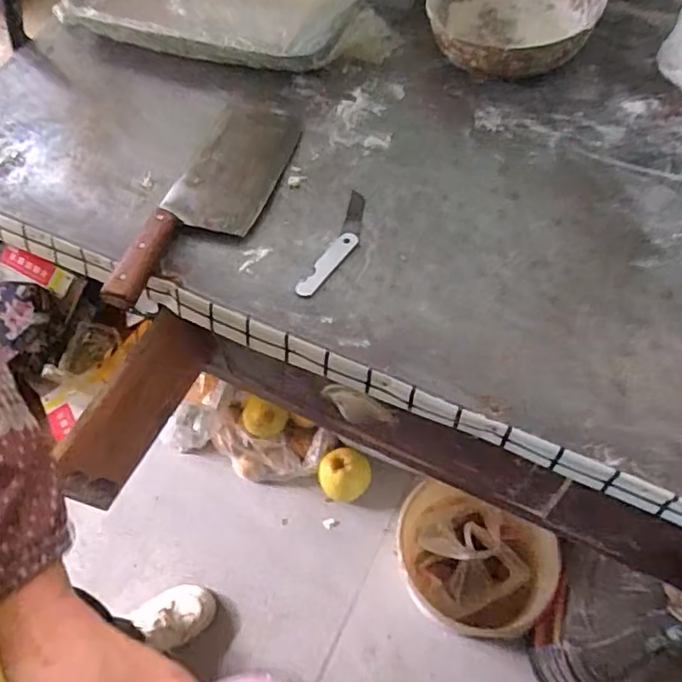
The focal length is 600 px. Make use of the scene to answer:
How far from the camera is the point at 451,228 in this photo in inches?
23.33

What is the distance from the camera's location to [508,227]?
0.59 meters

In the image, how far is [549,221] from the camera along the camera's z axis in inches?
23.52

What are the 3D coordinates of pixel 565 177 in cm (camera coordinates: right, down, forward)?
(23.0, -16.8, 62.0)

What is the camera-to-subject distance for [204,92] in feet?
2.46

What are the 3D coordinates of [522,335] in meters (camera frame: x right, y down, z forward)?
(0.159, -0.005, 0.530)

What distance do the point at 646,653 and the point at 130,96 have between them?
3.177 feet

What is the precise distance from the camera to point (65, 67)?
0.81 m

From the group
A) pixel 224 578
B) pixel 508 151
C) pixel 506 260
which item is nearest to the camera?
pixel 506 260

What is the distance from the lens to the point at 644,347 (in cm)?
52.0

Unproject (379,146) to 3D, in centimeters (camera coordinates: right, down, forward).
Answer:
(4.3, -21.7, 66.5)

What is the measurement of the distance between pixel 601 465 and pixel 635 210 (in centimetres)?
27.3

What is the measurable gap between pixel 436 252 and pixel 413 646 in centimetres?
86.2

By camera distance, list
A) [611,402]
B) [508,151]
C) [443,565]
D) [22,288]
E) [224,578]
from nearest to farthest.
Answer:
[611,402] → [508,151] → [22,288] → [443,565] → [224,578]

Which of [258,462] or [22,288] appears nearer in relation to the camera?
[22,288]

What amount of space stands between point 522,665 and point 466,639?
0.10 meters

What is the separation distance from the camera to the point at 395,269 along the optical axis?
0.57 meters

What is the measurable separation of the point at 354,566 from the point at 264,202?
84.6cm

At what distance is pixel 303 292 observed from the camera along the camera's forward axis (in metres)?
0.56

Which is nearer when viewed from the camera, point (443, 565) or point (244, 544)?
point (443, 565)

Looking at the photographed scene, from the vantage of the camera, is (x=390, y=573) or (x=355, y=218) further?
(x=390, y=573)

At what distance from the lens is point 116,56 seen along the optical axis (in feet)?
2.61

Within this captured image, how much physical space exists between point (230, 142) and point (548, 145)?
0.35 meters
